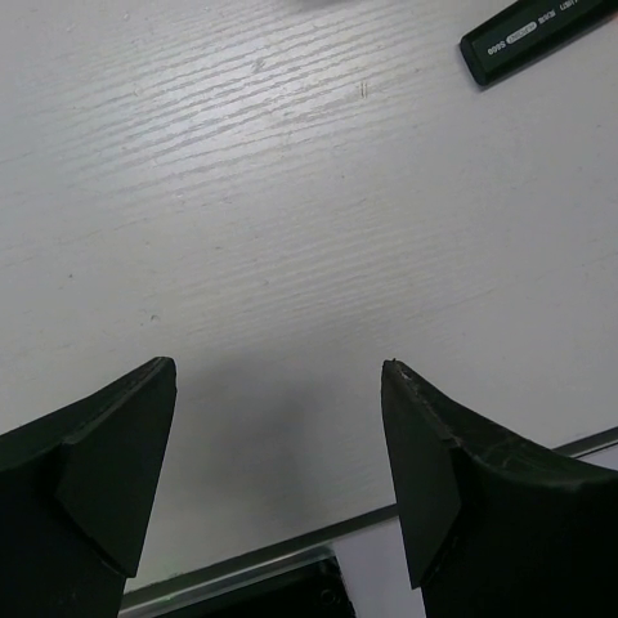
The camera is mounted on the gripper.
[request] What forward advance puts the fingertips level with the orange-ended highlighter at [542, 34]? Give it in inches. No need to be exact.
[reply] 6 inches.
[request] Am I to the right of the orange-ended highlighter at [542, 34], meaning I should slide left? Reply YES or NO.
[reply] NO.
